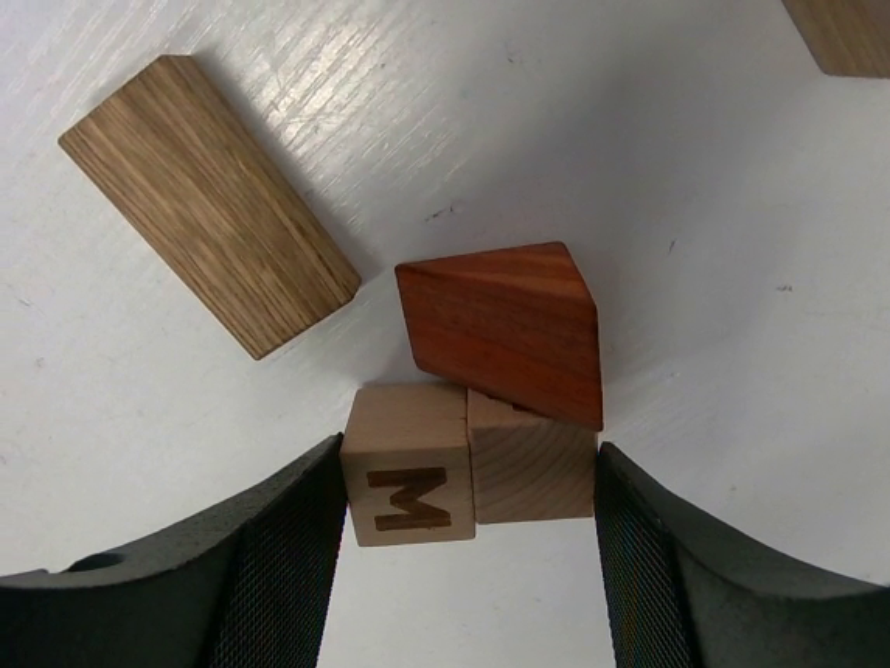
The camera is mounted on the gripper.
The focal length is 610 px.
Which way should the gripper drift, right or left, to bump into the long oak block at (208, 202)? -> left
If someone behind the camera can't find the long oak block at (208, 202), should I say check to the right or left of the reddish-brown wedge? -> left
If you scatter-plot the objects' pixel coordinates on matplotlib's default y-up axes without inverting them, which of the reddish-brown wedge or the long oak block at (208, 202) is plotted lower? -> the long oak block
